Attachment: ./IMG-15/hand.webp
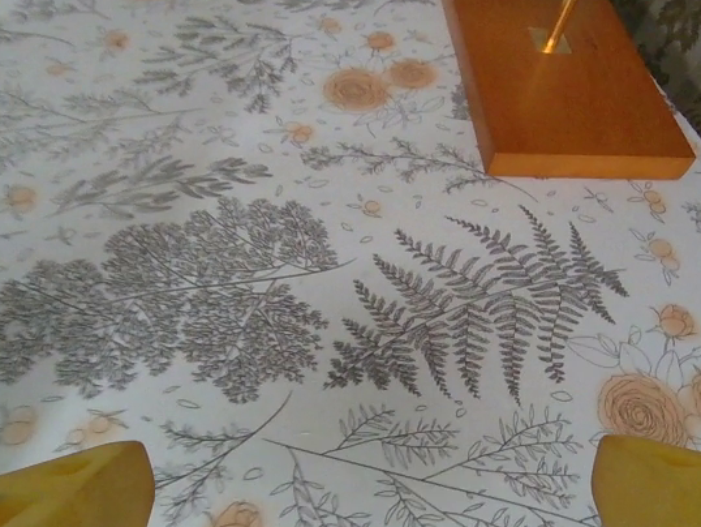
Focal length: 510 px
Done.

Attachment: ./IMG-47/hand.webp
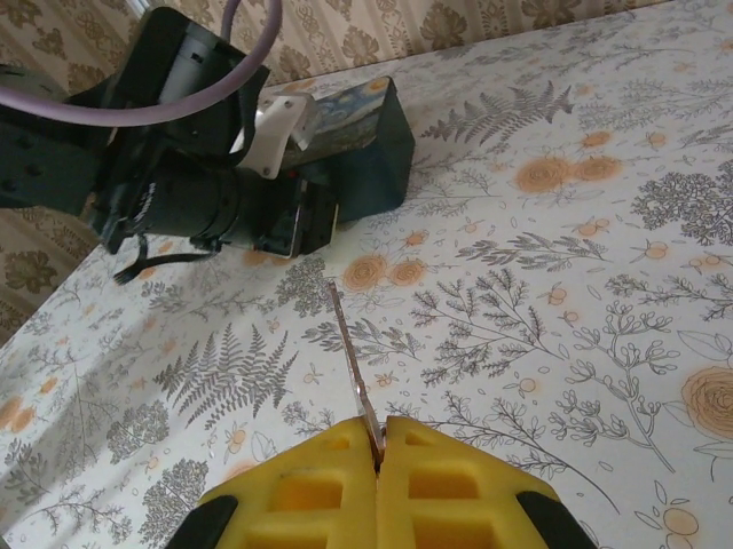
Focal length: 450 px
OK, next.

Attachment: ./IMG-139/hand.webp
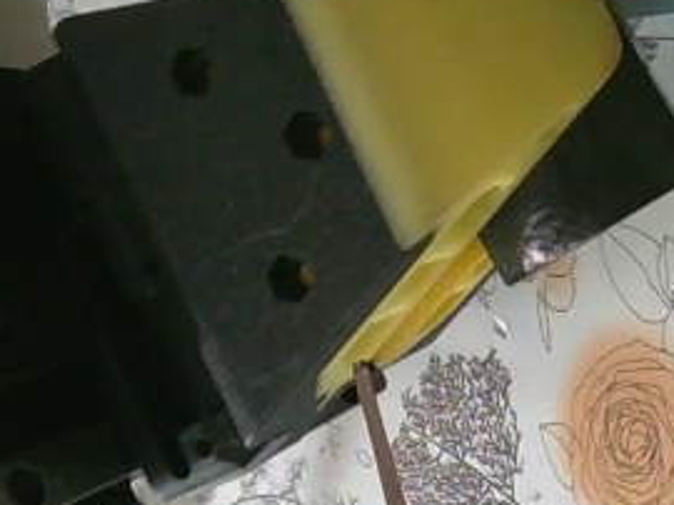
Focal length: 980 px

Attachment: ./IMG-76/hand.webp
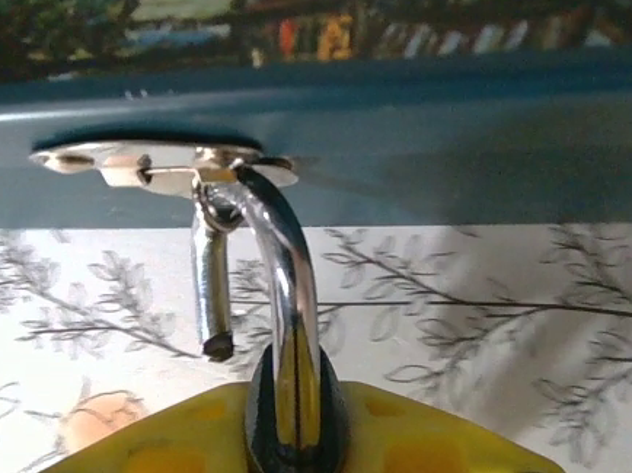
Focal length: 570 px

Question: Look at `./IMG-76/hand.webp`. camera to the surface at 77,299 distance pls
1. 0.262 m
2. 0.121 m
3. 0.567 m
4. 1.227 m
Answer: 2

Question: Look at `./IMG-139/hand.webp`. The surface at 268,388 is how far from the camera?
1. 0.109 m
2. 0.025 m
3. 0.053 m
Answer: 1

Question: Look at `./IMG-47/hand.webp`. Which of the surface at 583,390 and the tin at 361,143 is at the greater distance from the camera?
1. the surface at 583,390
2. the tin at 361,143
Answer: 2

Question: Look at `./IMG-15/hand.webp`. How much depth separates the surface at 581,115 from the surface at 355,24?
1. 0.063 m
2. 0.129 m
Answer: 1

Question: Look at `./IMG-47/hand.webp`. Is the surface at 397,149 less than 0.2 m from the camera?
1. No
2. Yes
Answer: 1

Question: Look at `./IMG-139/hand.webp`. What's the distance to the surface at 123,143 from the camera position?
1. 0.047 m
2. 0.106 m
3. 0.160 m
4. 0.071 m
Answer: 2

